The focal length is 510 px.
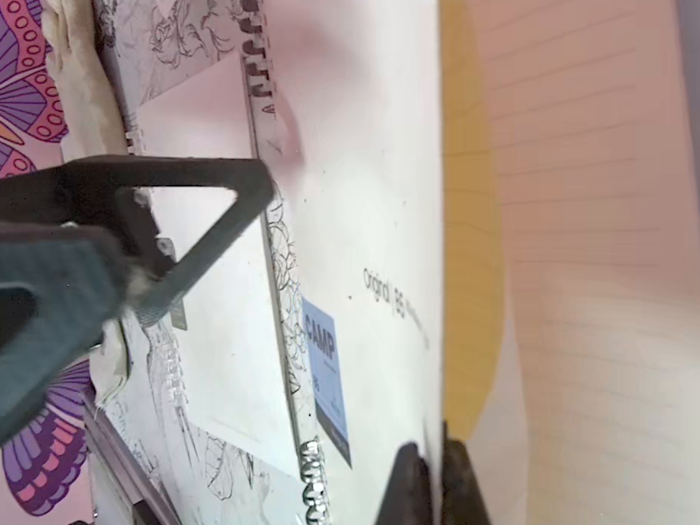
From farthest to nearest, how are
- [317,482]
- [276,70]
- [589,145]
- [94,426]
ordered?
[94,426] → [317,482] → [276,70] → [589,145]

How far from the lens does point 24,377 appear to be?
0.109m

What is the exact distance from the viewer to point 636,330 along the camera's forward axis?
0.130 meters

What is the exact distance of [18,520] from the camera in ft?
2.383

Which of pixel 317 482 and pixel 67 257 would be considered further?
pixel 317 482

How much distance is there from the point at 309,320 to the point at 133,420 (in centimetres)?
36.5

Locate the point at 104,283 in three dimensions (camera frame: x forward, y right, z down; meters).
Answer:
(0.105, -0.044, 0.003)

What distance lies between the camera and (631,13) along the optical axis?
4.41 inches

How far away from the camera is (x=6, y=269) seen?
0.103 meters

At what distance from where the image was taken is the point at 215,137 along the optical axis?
30.9 cm

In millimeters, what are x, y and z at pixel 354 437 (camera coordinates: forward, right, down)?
(248, 4, 72)

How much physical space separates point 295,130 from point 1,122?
0.506m

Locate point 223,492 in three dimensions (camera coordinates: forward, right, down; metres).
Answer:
(0.397, -0.082, 0.144)

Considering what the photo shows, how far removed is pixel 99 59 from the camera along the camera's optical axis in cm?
43.4

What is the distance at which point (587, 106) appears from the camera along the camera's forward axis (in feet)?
0.413

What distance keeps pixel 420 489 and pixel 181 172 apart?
146 mm

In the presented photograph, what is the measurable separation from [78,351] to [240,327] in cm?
20.9

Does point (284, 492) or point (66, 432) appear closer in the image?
point (284, 492)

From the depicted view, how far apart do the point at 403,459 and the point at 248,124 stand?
0.705 ft

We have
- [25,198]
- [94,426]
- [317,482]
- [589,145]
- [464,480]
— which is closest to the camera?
[464,480]

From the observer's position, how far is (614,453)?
5.60 inches

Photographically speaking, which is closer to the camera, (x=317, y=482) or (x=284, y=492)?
(x=317, y=482)
